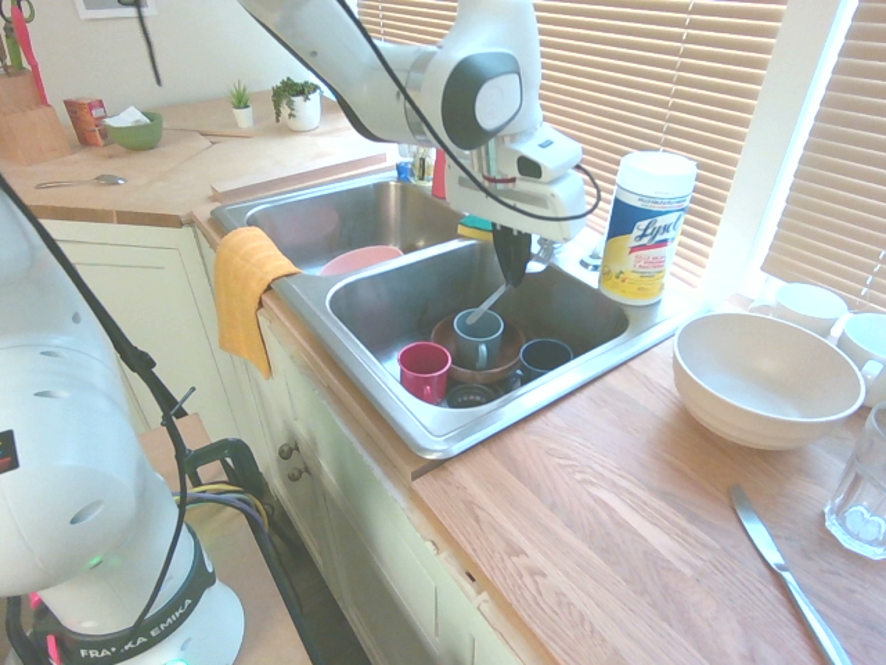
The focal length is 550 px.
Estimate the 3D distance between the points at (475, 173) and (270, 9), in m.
0.335
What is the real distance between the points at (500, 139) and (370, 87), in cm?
14.8
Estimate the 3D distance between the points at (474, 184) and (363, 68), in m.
0.209
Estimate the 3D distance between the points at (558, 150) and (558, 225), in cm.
8.2
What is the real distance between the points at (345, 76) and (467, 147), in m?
0.136
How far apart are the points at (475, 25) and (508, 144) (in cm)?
12.5
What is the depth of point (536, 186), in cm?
60.9
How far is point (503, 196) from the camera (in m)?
0.667
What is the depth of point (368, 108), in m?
0.555
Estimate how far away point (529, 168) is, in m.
0.595
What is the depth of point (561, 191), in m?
0.595
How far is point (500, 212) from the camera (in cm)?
68.6
